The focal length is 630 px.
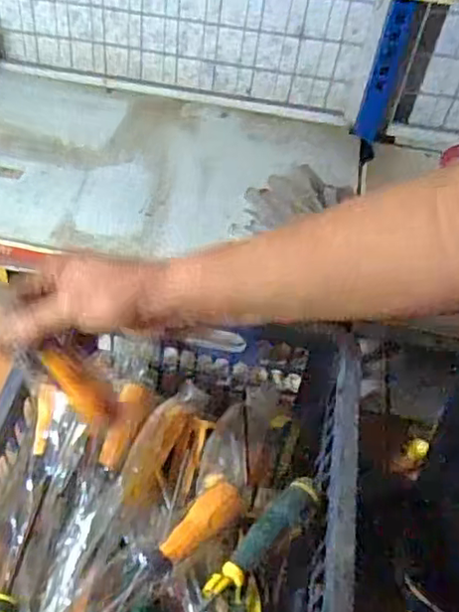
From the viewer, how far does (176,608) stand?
48.8 cm

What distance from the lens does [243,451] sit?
59.1cm

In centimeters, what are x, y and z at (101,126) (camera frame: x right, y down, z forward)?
(-19.5, -27.3, 93.0)

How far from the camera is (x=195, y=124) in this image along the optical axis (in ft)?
3.19

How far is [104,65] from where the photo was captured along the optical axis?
1.01 metres

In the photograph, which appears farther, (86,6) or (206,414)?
(86,6)

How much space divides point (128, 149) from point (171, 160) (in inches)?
2.55

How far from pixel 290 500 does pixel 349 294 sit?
0.765 ft

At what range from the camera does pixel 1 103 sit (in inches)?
36.62

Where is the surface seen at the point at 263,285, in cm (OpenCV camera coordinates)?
(2.0, -1.3, 40.2)

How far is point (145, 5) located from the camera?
36.44 inches

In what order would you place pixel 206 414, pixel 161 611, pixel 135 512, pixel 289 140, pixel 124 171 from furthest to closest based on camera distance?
pixel 289 140, pixel 124 171, pixel 206 414, pixel 135 512, pixel 161 611

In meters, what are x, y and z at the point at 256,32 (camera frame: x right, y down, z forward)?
(0.038, -0.411, 0.944)

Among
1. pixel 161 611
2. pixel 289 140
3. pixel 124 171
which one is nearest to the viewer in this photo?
pixel 161 611

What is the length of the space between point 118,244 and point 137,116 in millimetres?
278

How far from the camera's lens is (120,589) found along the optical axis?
478 mm

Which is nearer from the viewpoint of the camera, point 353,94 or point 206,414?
point 206,414

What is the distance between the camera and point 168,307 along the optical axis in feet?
1.33

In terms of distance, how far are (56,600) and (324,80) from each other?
0.83 m

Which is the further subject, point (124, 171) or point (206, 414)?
point (124, 171)

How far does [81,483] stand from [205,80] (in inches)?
28.45

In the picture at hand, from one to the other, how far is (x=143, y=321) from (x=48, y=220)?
1.443 ft

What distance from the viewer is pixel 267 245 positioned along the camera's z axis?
1.307 feet
